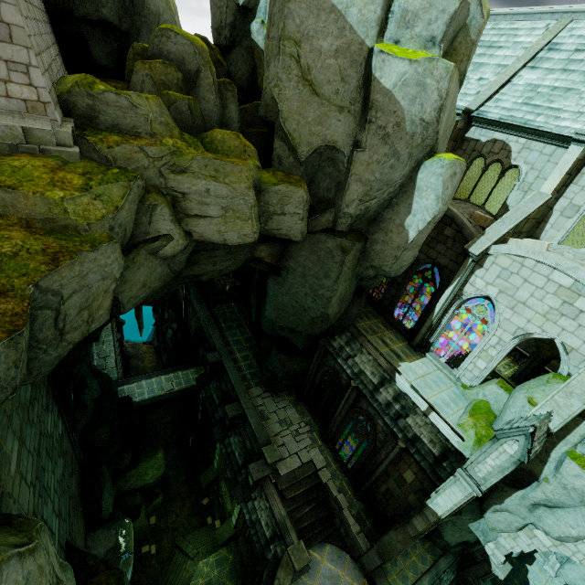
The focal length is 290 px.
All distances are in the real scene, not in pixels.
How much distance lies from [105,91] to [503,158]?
58.4 feet

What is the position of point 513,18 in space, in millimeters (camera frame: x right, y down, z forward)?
(13431, -16657, 17797)

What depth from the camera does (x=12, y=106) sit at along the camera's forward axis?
7074 millimetres

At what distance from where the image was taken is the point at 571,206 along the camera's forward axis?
43.5 ft

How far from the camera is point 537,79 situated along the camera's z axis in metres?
15.3

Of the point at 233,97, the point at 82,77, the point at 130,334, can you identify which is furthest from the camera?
the point at 130,334

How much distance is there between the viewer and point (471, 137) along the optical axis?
53.9 ft

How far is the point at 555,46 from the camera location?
1555 cm

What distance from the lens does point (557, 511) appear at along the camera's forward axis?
11516 mm

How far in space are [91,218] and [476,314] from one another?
51.8 ft

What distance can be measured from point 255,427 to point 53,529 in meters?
10.2

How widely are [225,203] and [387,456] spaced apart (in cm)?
1392

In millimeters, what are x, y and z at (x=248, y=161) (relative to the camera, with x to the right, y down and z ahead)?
(-1652, -4887, 10898)

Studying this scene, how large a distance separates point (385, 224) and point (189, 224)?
315 inches

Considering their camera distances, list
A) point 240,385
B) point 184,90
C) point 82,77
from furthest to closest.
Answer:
point 240,385 → point 184,90 → point 82,77

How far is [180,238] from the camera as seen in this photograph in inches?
375

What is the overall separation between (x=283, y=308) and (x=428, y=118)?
33.9ft

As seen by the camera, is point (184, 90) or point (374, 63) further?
point (184, 90)

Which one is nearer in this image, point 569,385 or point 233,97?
point 569,385

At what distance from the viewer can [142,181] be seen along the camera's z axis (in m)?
8.26

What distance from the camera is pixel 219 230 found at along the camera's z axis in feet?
33.1

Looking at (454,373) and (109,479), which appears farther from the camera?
(109,479)

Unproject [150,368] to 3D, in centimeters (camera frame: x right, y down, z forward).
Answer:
(-1673, 899, 3444)
